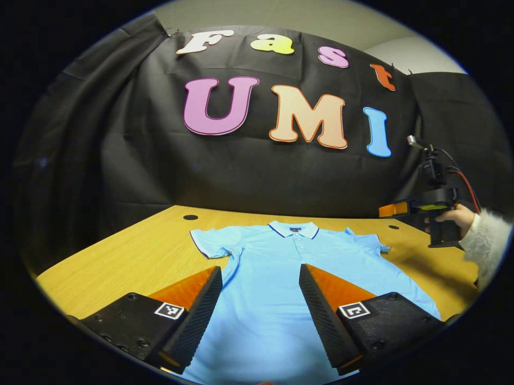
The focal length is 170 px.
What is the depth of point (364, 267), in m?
0.276
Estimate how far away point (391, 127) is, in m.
0.606
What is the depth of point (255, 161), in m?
0.626
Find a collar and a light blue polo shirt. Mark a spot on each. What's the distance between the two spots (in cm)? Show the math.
Collar: at (281, 228), depth ~ 50.3 cm
Light blue polo shirt: at (253, 317), depth ~ 17.0 cm
Difference across the image ~ 10.2 cm
Depth difference = 50.3 - 17.0 = 33.3 cm
Distance = sqrt(difference across the image**2 + depth difference**2) = sqrt(10.2**2 + 33.3**2) = 34.8 cm
